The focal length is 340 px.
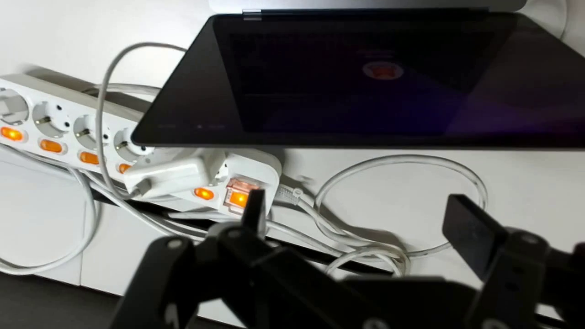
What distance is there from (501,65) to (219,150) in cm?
24.3

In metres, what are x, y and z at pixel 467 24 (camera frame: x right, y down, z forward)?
(0.158, -0.129, 0.306)

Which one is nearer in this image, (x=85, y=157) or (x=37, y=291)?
(x=85, y=157)

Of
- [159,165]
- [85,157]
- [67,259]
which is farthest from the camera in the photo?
[67,259]

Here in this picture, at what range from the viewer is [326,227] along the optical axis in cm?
41.5

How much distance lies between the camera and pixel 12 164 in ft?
1.367

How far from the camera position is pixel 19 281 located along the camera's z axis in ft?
1.589

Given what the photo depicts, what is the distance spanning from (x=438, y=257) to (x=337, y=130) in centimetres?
34.0

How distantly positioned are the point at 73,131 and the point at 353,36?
29.7cm

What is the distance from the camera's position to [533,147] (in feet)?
0.570

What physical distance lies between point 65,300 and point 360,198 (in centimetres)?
44.2

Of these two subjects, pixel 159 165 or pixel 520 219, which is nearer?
pixel 159 165

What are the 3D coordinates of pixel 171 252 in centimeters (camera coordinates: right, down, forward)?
(-3.7, 2.6, 10.2)

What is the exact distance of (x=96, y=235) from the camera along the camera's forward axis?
454 millimetres

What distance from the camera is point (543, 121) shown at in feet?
0.621

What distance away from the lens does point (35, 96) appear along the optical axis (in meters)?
0.333

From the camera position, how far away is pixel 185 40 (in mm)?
351

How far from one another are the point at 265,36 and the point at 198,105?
0.116 meters

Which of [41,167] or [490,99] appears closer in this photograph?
[490,99]

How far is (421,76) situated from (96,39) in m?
0.328

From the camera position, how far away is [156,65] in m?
0.362

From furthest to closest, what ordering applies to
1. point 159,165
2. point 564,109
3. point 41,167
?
point 41,167 → point 159,165 → point 564,109

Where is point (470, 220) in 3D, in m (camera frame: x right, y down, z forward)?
(0.072, 0.022, 0.137)
